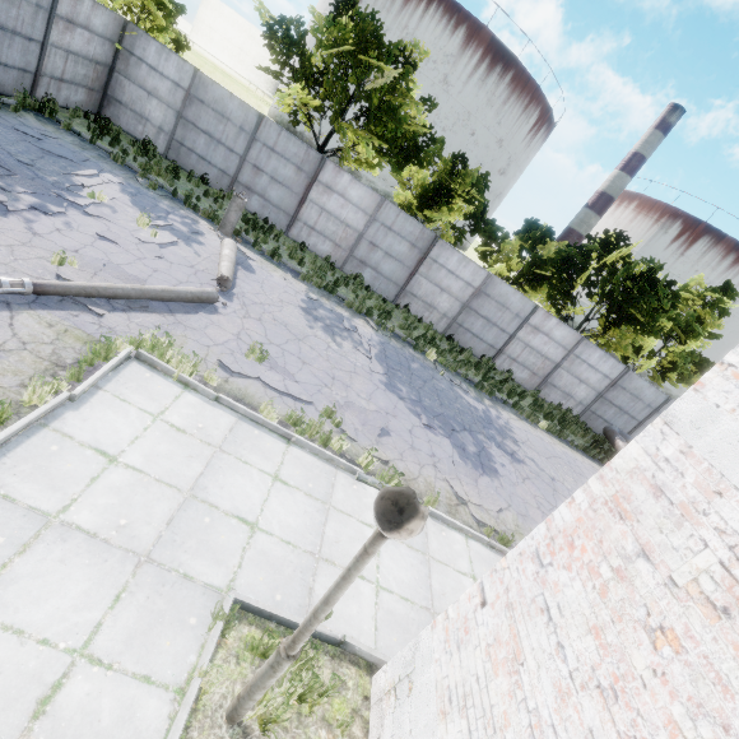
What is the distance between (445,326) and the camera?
775 inches

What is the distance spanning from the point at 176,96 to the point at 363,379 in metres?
14.5

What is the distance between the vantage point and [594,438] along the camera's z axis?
20.3m

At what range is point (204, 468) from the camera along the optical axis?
6050 millimetres

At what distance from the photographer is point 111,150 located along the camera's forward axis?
13971mm

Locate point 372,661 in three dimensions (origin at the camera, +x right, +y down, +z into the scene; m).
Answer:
(0.05, 3.57, 5.12)

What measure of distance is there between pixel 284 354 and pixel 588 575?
313 inches

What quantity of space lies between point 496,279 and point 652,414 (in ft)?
36.9

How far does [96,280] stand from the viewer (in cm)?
808

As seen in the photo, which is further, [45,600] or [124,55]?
[124,55]

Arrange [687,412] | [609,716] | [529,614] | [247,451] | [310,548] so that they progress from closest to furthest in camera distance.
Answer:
[609,716] → [687,412] → [529,614] → [310,548] → [247,451]

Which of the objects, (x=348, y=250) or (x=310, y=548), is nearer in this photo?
(x=310, y=548)

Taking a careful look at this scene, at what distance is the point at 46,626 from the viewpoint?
3798 mm

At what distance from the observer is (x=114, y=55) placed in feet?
51.7

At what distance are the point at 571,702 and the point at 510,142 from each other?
293 ft

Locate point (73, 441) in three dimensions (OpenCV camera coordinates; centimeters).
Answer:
(-371, 89, 528)

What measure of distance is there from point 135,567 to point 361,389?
677 cm

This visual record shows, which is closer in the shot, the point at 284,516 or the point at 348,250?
the point at 284,516

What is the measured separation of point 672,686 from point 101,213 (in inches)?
508

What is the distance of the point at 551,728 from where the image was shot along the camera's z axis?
282 cm

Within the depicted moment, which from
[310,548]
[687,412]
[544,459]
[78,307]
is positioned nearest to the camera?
[687,412]

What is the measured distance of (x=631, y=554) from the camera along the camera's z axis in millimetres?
2913

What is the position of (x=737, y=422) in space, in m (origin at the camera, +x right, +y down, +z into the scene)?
(2.51, 0.36, 2.71)
